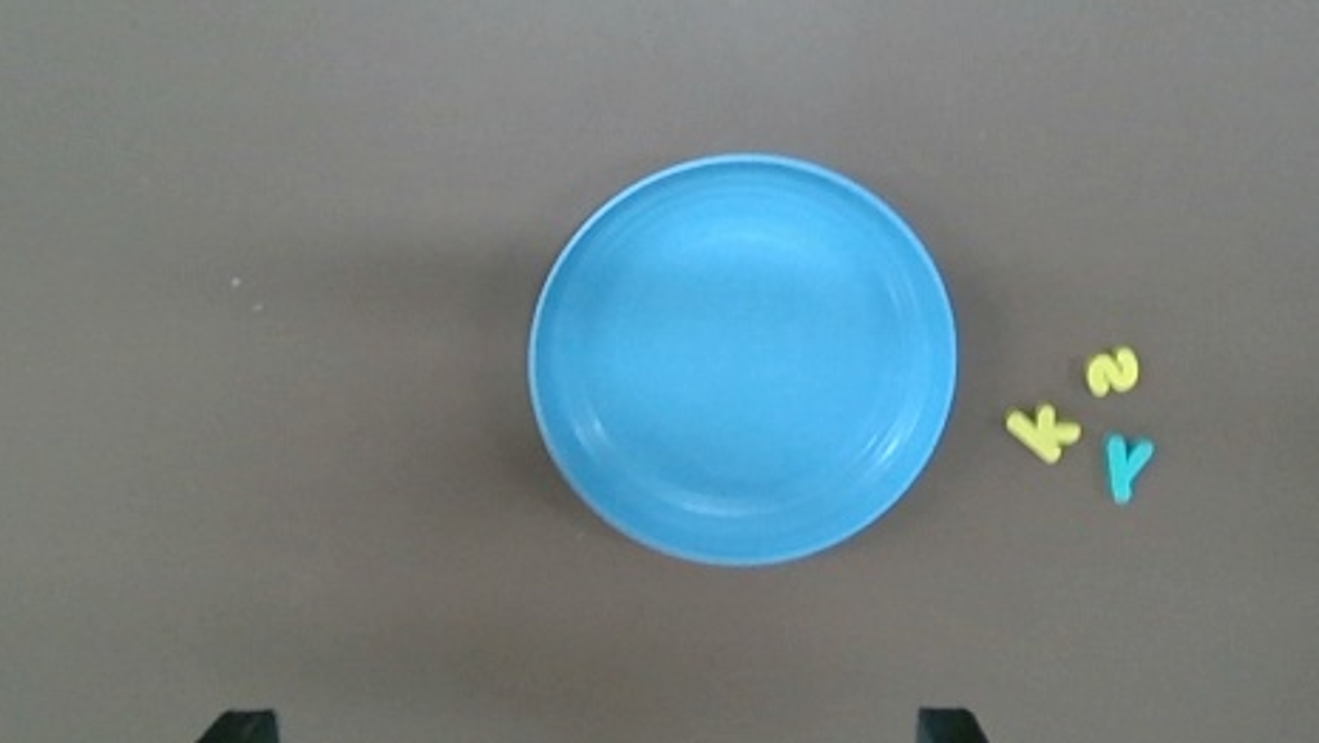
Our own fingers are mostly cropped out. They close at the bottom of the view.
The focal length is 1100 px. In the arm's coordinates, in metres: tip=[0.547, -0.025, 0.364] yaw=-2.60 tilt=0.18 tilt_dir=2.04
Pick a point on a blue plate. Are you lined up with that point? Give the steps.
Blue plate: pixel (744, 358)
Spot straight below the gripper: (656, 246)
Offset right in the image ≈ 0.041 m
Offset up in the image ≈ -0.055 m
Image right, in the arm's axes = (cos(yaw), sin(yaw)) = (cos(-2.60), sin(-2.60)) = (-0.857, -0.516)
Image up, in the arm's axes = (-sin(yaw), cos(yaw)) = (0.516, -0.857)
Move = offset right · image right + offset up · image up = 0.041 · (-0.857, -0.516) + (-0.055) · (0.516, -0.857) = (-0.064, 0.026) m
New position = tip + move = (0.547, -0.025) + (-0.064, 0.026) = (0.483, 0.001) m
Length of the move = √((-0.064)² + 0.026²) = 0.069 m
Lined up (within 0.02 m)? 0.069 ≥ 0.02, so no
